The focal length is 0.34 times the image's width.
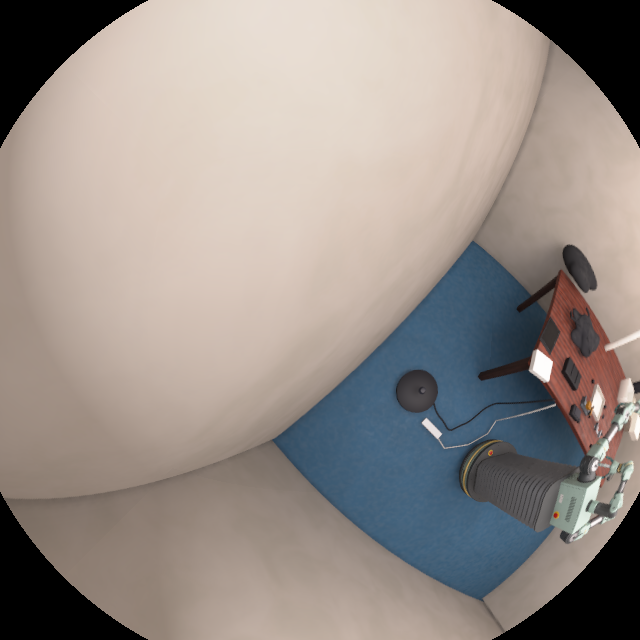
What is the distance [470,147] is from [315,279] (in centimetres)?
54.1

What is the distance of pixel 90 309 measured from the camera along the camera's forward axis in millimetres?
104

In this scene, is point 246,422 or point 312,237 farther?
point 246,422

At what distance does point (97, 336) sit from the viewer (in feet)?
0.394

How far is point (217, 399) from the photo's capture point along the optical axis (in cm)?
37.8

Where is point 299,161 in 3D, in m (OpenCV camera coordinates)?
(-0.018, -0.139, 0.157)

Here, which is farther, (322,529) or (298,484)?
(298,484)

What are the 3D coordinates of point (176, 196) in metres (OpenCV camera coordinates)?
(-0.098, -0.085, 0.111)

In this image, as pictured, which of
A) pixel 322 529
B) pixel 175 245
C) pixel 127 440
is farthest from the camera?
pixel 322 529

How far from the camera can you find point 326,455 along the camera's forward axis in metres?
1.565

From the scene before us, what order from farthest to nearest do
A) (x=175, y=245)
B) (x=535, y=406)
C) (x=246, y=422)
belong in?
(x=535, y=406) > (x=246, y=422) > (x=175, y=245)

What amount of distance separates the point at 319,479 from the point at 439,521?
1224 millimetres

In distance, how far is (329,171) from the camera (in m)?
0.187

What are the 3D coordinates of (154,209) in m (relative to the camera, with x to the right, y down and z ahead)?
(-0.112, -0.075, 0.105)

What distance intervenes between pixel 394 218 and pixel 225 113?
339 mm

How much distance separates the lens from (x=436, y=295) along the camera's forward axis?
189.8cm

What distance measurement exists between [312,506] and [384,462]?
677mm

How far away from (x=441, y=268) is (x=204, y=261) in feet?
5.280

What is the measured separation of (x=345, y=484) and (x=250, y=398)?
154.8cm

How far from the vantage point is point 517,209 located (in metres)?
1.279

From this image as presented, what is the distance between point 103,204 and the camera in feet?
0.239

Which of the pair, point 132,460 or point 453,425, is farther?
point 453,425

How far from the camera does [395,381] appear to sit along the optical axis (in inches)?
66.87
